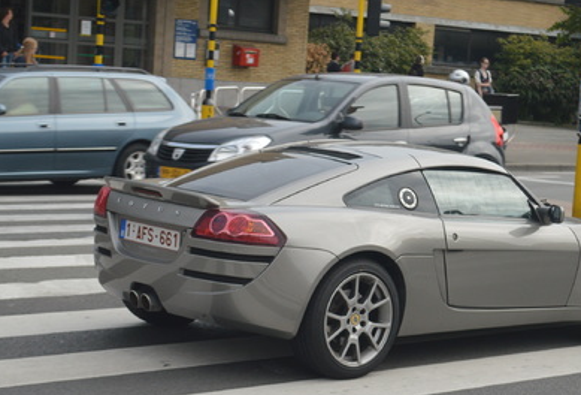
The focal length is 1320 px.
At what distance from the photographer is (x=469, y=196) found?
8.24 m

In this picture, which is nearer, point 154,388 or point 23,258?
point 154,388

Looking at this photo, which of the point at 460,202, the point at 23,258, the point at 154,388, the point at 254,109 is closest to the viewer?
the point at 154,388

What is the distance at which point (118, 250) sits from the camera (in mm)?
7802

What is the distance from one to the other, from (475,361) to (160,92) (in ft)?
33.6

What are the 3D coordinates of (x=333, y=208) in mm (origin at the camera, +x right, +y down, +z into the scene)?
(244, 63, 7468)

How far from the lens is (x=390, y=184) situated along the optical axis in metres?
7.87

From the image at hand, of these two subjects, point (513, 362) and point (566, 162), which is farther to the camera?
point (566, 162)

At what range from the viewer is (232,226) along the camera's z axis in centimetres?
711

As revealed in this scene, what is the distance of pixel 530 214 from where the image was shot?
8510 millimetres

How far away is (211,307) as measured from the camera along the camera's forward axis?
712 centimetres

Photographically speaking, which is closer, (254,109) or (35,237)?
(35,237)

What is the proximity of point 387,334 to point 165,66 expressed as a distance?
26467mm

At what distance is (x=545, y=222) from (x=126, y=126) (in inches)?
372

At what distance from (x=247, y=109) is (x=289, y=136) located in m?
1.32

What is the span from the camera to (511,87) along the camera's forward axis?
1872 inches

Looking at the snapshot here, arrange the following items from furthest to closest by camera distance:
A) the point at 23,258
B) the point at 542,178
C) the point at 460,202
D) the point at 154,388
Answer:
the point at 542,178 > the point at 23,258 > the point at 460,202 > the point at 154,388

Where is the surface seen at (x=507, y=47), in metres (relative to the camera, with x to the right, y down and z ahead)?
(7.95, -5.51, 48.55)

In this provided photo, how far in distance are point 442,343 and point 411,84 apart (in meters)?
7.10

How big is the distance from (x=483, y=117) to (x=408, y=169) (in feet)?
26.6

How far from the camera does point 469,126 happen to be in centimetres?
1561

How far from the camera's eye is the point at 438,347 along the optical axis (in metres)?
8.45

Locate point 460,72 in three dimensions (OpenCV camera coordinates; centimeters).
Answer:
(306, -224, 2381)
